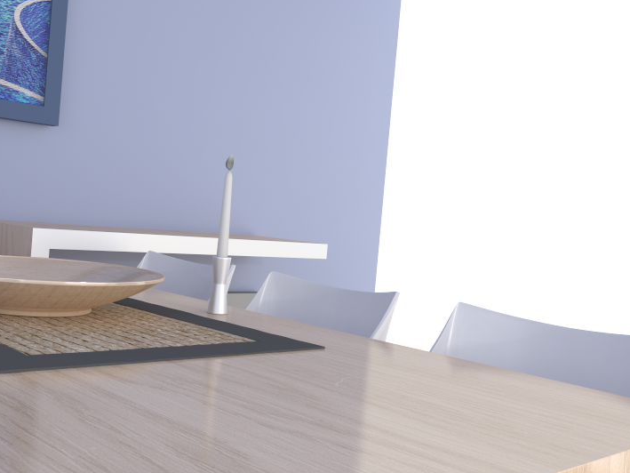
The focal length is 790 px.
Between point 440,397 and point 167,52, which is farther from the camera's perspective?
point 167,52

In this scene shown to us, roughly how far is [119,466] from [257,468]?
0.39 feet

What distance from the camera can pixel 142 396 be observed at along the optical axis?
91cm

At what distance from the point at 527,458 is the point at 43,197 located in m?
2.38

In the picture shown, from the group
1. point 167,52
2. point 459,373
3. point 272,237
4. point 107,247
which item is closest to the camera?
point 459,373

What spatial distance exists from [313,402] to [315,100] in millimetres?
2949

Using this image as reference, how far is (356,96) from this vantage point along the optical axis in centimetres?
400

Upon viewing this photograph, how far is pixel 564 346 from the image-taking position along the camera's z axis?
1582 mm

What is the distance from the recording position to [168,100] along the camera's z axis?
3.19m

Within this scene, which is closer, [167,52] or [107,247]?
[107,247]

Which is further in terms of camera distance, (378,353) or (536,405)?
(378,353)

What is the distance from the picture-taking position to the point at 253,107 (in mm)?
3520

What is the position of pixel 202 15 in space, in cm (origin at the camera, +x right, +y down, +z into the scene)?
(-47, -92, 328)

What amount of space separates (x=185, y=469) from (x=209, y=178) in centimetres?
276

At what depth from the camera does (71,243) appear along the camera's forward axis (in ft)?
7.97

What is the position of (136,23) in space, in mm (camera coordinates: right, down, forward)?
(-700, -835, 3055)

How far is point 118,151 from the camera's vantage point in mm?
3043

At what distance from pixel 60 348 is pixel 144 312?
1.53 ft

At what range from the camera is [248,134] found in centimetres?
351

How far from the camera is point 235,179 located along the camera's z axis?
347 centimetres

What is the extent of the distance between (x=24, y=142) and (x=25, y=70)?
26 centimetres

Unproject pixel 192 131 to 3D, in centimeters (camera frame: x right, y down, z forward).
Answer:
(-52, -44, 329)

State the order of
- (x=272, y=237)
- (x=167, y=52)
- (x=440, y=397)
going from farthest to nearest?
(x=272, y=237) → (x=167, y=52) → (x=440, y=397)
